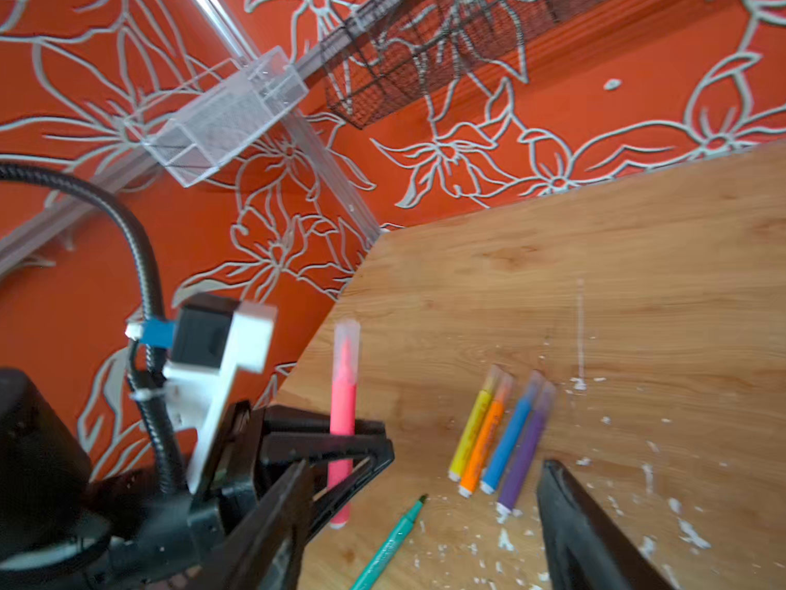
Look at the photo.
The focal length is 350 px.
Would pushing the purple pen near (x=542, y=407) to the right, as seen from the camera, move it toward the green pen near (x=397, y=530)? Answer: No.
On which side of the purple pen near (x=542, y=407), left or right as the camera sees it, should a brace go so it doesn't tip when the gripper pushes it sideways? Answer: Right.
Scanning the image like a line of English text, which would you come to first, the pink pen near (x=346, y=329) or the yellow pen near (x=484, y=398)? Answer: The pink pen.
